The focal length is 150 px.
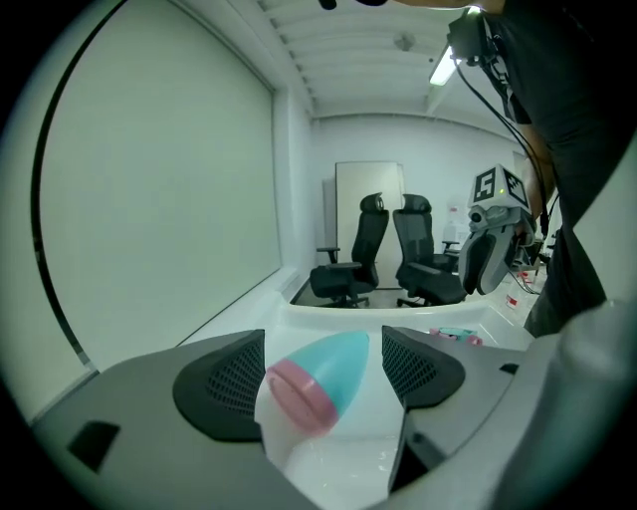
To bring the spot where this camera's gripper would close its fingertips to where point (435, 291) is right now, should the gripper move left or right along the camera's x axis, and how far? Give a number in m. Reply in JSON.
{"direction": "right", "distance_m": 0.819}

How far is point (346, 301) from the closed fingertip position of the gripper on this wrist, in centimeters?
153.9

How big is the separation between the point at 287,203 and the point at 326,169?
1.191 meters

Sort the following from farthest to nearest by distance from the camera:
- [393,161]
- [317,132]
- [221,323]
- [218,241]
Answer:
[317,132] > [393,161] > [218,241] > [221,323]

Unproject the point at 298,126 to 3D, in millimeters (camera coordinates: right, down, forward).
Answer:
(-330, -1702, 1600)

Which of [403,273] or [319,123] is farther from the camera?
[319,123]

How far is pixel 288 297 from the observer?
161.6 centimetres

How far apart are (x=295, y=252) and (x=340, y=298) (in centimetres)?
75.9

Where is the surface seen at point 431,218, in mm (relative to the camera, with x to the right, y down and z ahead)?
(1122, -385, 1343)

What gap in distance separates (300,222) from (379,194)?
104.9 centimetres

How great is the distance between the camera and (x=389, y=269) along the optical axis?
2.008m

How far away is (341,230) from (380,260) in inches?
26.96

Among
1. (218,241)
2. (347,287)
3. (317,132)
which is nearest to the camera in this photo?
(218,241)

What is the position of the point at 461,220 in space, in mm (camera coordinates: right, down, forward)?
(2298, -584, 1953)

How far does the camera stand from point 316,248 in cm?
258.6

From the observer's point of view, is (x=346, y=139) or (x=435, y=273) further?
(x=346, y=139)

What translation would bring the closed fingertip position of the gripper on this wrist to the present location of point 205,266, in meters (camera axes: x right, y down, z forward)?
(-0.761, 0.016, 0.709)

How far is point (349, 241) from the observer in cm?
209.8

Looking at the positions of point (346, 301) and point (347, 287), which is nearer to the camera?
point (347, 287)

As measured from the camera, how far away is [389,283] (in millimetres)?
2050

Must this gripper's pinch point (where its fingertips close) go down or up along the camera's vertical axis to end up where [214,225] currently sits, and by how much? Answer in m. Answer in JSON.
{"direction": "up", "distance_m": 0.256}

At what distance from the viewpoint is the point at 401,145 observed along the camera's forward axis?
198.6 centimetres

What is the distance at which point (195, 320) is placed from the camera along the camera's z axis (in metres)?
0.718

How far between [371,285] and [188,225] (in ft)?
4.503

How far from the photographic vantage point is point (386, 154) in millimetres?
2081

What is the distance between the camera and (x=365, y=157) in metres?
2.160

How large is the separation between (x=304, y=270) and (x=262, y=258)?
0.724 metres
